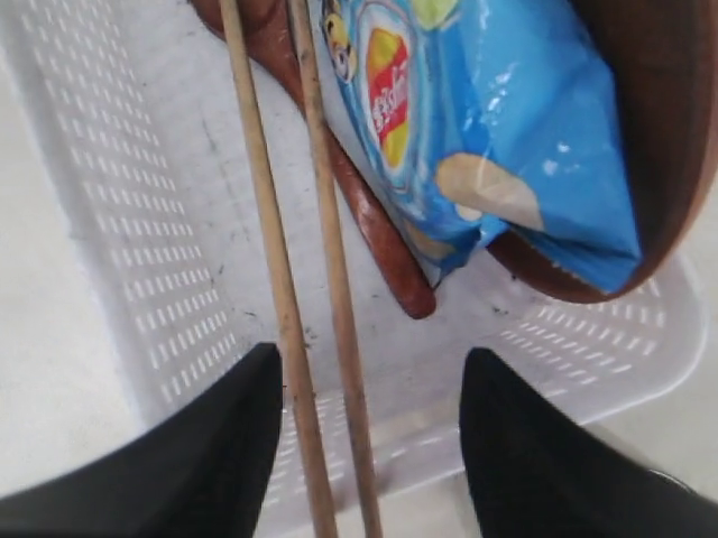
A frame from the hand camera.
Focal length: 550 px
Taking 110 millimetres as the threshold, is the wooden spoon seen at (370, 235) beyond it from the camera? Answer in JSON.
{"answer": true}
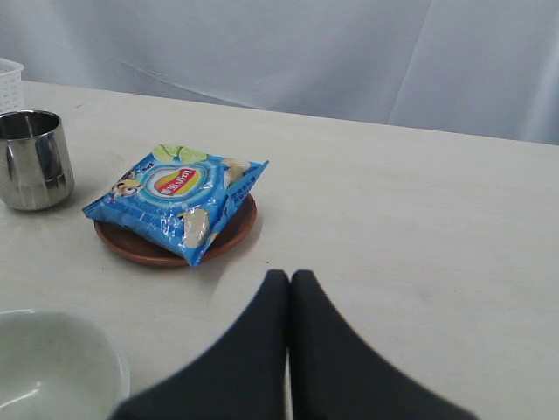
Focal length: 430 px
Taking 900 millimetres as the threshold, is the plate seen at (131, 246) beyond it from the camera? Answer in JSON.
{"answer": false}
